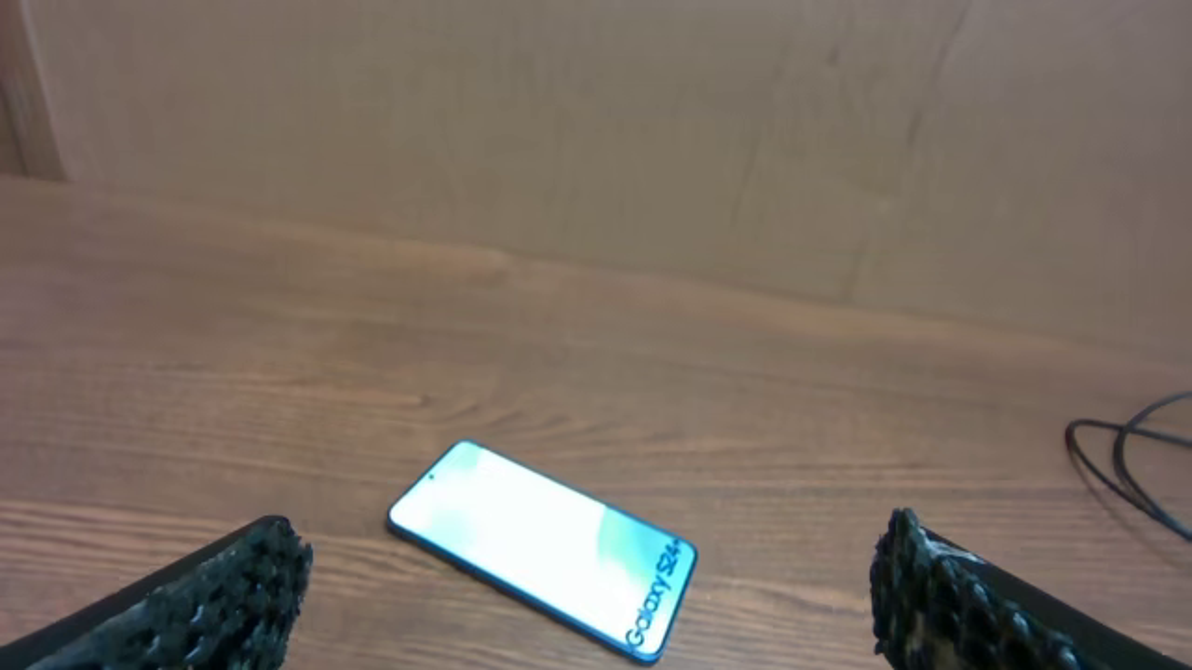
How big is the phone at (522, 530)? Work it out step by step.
Real size ≈ 15.5 cm
Endpoints: (419, 479), (677, 608)
Size in pixels = √((677 − 419)² + (608 − 479)²) = 288 px
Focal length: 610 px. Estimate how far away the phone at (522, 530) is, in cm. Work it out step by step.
Depth = focal length × real size / size in pixels = 610 × 15.5 / 288 = 32.8 cm
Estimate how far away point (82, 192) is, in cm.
59.1
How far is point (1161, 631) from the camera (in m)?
0.350
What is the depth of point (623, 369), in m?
0.486
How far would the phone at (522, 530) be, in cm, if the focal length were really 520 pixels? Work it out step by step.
Depth = focal length × real size / size in pixels = 520 × 15.5 / 288 = 28.0 cm
